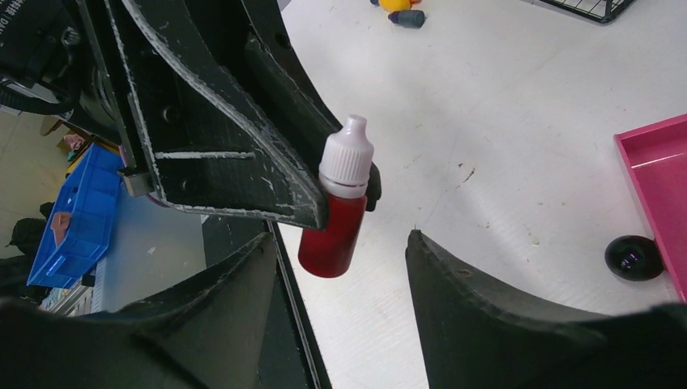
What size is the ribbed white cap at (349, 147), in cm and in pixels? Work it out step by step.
Physical size ≈ 2.7 cm
Opposite edges: (338, 196), (357, 116)
Apparent size = sqrt((357 - 338)^2 + (196 - 116)^2) = 82 px
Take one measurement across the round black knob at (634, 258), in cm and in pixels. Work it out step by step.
Physical size ≈ 2.9 cm
Opposite edges: (634, 236), (634, 280)
Apparent size = 280 - 236 = 44 px
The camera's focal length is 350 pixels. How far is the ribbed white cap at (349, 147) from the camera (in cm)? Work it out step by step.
Depth = focal length * physical size / apparent size = 350 * 2.7 / 82 = 11.5 cm
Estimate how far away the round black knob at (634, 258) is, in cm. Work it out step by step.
Depth = focal length * physical size / apparent size = 350 * 2.9 / 44 = 23.1 cm
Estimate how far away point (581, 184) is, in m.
0.286
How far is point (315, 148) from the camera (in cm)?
13.3
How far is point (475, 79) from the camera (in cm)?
38.6
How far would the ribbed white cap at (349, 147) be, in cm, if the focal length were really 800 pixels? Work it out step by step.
Depth = focal length * physical size / apparent size = 800 * 2.7 / 82 = 26.3 cm
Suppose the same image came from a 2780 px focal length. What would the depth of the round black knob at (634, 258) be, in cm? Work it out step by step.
Depth = focal length * physical size / apparent size = 2780 * 2.9 / 44 = 183.2 cm
